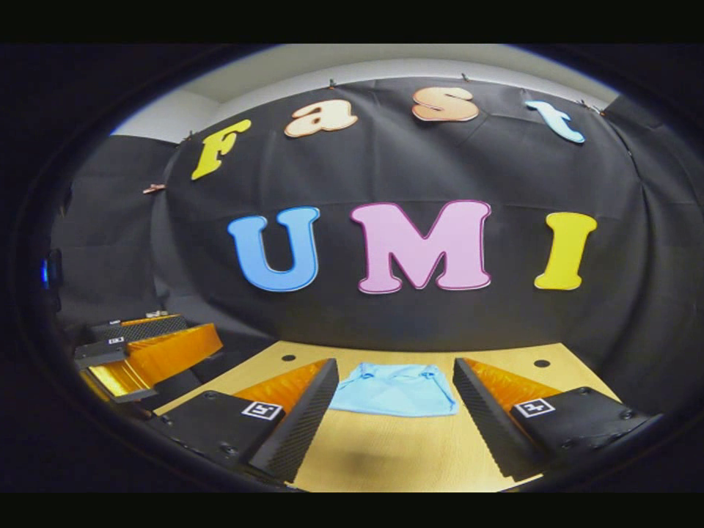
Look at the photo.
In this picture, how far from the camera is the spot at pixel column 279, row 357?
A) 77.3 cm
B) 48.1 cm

A) 77.3 cm

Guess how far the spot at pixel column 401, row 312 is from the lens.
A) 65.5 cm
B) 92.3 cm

A) 65.5 cm

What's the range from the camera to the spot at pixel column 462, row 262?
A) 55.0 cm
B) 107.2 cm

A) 55.0 cm

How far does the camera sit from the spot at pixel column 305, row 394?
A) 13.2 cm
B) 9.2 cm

B) 9.2 cm

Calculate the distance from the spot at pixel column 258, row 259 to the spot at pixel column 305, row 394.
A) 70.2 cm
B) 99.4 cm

A) 70.2 cm

